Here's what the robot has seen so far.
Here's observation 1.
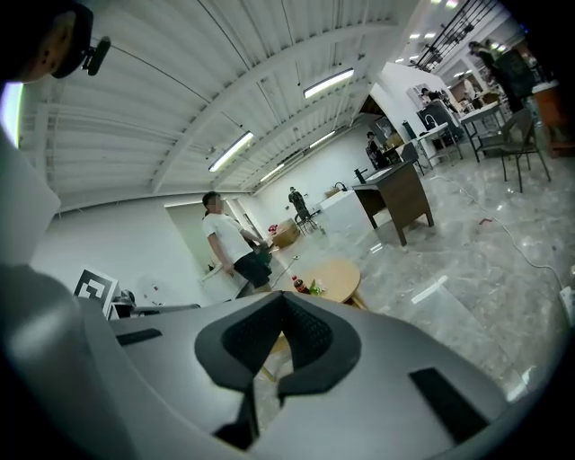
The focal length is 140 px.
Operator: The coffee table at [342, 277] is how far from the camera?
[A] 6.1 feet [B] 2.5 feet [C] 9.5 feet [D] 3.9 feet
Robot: [B]
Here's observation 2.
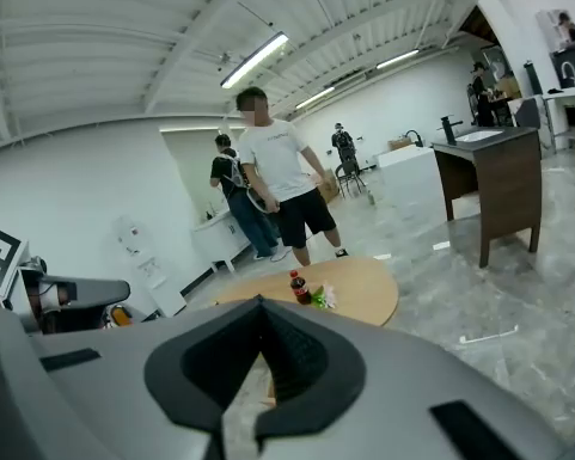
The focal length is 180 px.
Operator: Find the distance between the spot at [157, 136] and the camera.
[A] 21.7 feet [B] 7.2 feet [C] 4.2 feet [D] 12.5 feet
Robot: [B]
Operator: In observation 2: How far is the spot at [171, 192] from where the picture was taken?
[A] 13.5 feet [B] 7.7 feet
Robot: [B]
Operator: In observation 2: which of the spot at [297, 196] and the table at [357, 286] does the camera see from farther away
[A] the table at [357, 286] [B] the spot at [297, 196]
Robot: [B]
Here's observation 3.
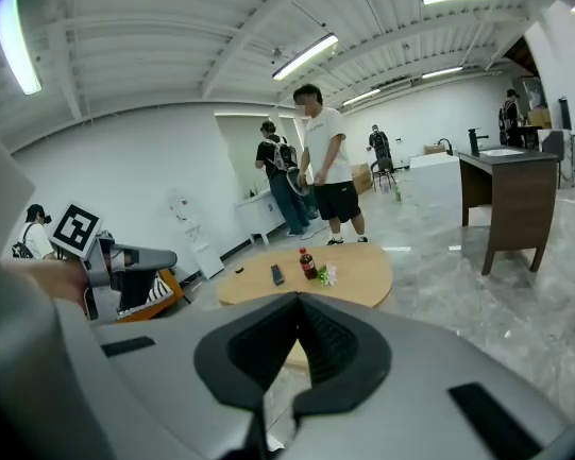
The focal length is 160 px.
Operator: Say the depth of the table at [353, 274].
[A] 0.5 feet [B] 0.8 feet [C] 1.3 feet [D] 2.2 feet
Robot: [D]
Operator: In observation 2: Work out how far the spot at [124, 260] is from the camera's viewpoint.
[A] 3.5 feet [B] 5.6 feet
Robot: [B]
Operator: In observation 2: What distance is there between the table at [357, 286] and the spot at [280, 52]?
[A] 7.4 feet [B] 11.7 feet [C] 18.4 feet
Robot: [B]
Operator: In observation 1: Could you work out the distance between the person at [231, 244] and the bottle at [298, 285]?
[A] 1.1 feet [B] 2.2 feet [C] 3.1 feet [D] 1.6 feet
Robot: [C]
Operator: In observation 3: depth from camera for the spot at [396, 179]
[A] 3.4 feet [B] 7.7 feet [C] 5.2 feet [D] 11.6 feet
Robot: [D]
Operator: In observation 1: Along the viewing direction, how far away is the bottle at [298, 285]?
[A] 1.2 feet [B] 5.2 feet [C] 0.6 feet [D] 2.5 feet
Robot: [D]
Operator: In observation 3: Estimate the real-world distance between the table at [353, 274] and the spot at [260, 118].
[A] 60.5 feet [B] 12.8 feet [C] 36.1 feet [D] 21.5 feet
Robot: [B]
